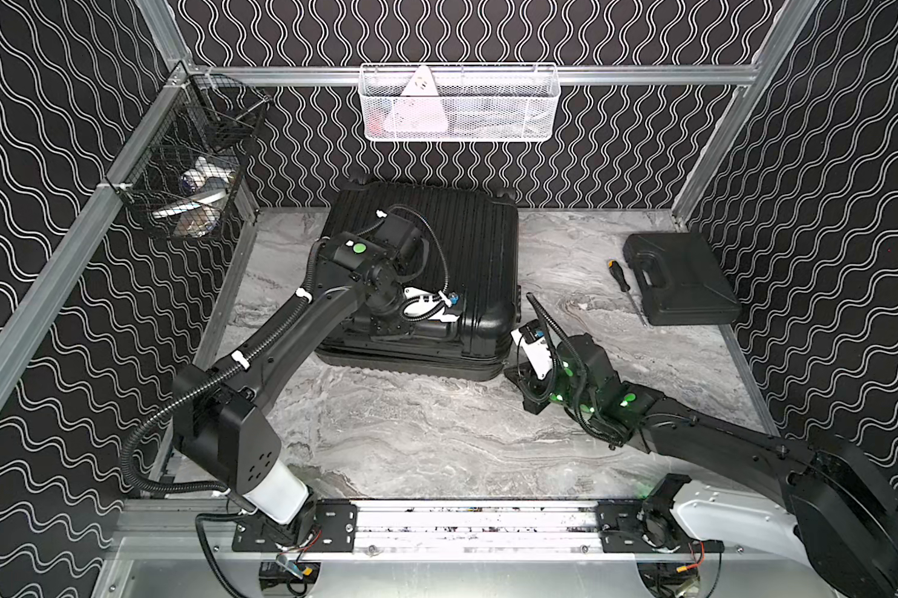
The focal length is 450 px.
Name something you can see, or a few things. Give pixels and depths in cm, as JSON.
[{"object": "pink triangular card", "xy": [419, 109], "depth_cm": 88.5}, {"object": "black plastic tool case", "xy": [679, 277], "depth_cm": 102.0}, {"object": "black wire corner basket", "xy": [181, 178], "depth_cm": 85.5}, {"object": "aluminium frame crossbar", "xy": [199, 74], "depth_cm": 92.7}, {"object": "black handled screwdriver", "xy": [617, 271], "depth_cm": 107.9}, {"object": "silver items in black basket", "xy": [203, 187], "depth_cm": 87.5}]
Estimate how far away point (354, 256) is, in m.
0.553
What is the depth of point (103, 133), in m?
0.724
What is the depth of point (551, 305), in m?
1.043
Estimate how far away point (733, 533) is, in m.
0.568
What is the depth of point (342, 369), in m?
0.931
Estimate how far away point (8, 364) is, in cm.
52.8
